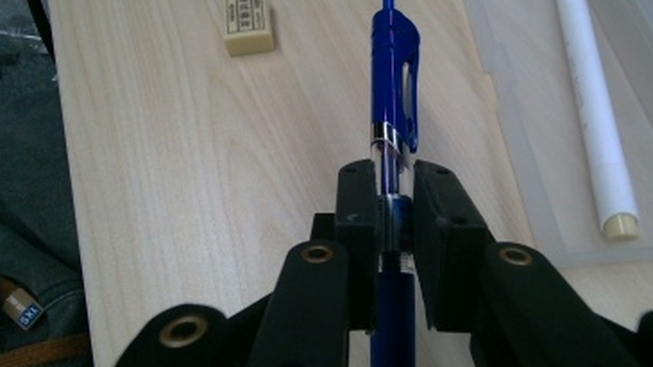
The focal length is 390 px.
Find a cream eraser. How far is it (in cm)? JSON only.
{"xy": [247, 33], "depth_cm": 18.4}
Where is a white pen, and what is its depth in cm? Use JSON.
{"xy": [610, 179], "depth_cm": 14.8}
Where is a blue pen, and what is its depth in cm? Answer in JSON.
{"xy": [394, 54], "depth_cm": 10.2}
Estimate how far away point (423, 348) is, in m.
0.13
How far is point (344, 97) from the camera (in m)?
0.18
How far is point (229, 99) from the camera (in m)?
0.18
